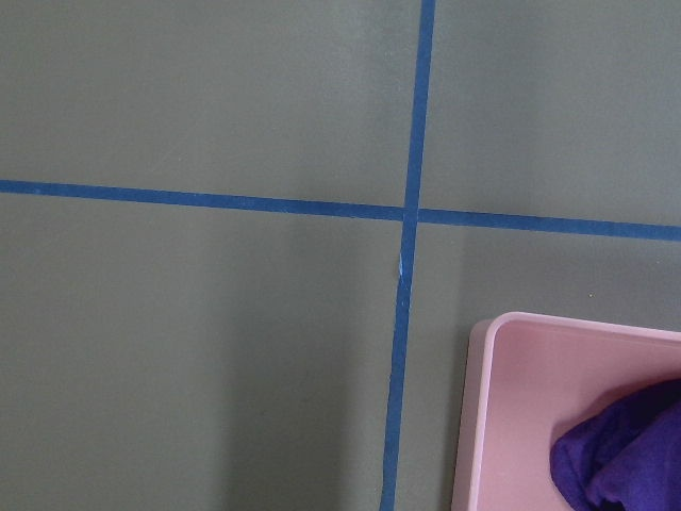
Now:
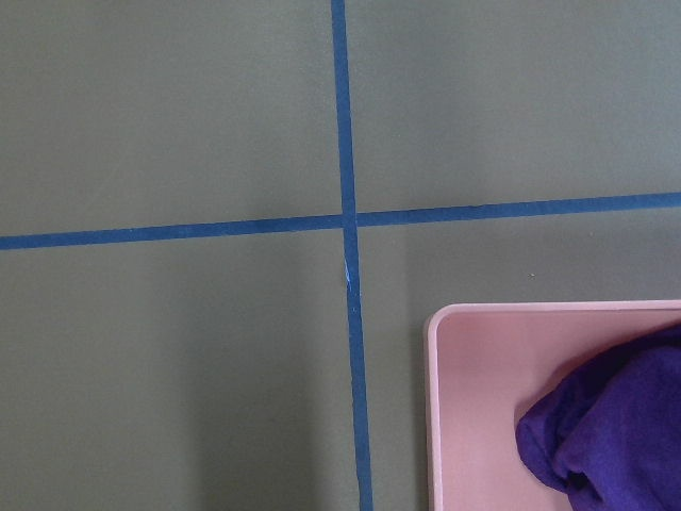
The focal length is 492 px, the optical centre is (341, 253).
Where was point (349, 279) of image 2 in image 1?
[402, 272]
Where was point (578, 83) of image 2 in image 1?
[667, 105]
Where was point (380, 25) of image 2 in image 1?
[469, 22]
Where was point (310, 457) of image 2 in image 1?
[338, 442]
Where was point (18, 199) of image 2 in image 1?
[92, 151]
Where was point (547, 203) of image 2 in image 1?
[616, 225]
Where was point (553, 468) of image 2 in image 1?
[586, 494]
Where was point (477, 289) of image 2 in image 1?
[531, 301]
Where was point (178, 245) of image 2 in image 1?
[238, 216]
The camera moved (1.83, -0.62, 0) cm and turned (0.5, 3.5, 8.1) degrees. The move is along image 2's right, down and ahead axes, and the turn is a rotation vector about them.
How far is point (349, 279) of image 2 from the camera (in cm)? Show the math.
In image 1: (402, 272)
Lens distortion: small
Corrected for the turn = (402, 272) rotated by (-0.5, -3.5, -8.1) degrees = (374, 270)
Parallax in x = 374 - 349 = 25 px
Pixels from centre = 374 - 341 = 33 px
Depth = (focal length * move right - pixels from centre * move ahead) / parallax = (492 * 1.83 - 33 * 0) / 25 = (900.36 - 0) / 25 = 900.36 / 25 = 36.0 cm
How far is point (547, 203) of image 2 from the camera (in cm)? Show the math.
In image 1: (616, 225)
Lens distortion: small
Corrected for the turn = (616, 225) rotated by (-0.5, -3.5, -8.1) degrees = (572, 195)
Parallax in x = 572 - 547 = 25 px
Pixels from centre = 572 - 341 = 231 px
Depth = (focal length * move right - pixels from centre * move ahead) / parallax = (492 * 1.83 - 231 * 0) / 25 = (900.36 - 0) / 25 = 900.36 / 25 = 36.0 cm
